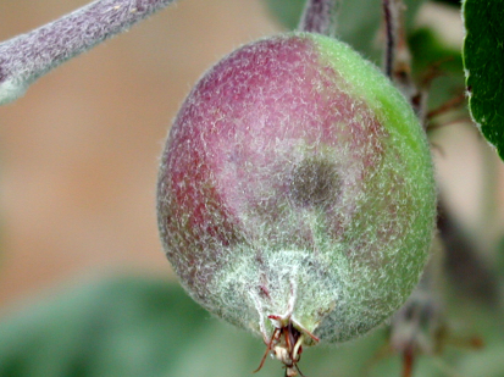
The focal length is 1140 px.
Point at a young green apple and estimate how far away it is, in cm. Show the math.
Location: (297, 194)
Opposite edges: (282, 35), (299, 372)
Size in pixels = √((299 − 282)² + (372 − 35)²) = 337 px
Real size ≈ 3.0 cm
Depth = focal length × real size ÷ size in pixels = 1140 × 3.0 ÷ 337 = 10.1 cm
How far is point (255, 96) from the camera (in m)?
0.102
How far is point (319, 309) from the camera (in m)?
0.102
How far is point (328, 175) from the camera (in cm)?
10.0
